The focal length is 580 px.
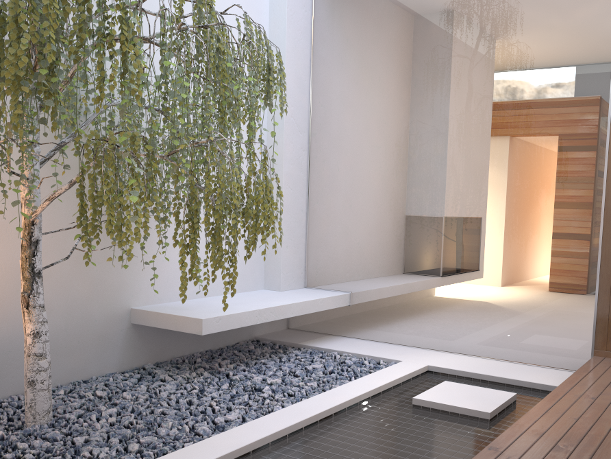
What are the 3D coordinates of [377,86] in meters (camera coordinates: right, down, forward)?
(0.55, -1.15, 4.74)

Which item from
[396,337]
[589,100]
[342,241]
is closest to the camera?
[589,100]

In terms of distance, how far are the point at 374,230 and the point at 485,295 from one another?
3.69 feet

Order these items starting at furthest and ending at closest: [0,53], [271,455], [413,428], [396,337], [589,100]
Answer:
[396,337] > [589,100] > [413,428] > [271,455] > [0,53]

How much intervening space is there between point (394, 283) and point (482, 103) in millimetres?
1561

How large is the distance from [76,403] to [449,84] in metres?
3.11

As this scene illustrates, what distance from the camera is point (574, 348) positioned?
3639 millimetres

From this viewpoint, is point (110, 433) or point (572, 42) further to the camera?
point (572, 42)

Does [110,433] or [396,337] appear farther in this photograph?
[396,337]

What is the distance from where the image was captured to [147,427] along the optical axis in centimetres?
317

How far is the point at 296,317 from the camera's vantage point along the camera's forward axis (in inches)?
210

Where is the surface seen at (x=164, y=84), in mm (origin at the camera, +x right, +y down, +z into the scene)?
(-577, -610, 2776)

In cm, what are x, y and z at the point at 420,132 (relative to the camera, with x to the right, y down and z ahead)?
(86, -76, 447)

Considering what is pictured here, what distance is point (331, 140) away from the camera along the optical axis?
506 centimetres

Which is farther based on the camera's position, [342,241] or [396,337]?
[342,241]

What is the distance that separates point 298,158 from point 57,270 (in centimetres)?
197

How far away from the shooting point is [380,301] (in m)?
4.74

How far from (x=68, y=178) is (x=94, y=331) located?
956 millimetres

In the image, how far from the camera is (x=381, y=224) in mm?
4724

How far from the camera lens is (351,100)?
4922 mm

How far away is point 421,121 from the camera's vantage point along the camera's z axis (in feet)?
14.7

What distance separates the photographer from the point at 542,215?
150 inches

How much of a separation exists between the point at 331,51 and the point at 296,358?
2.52m
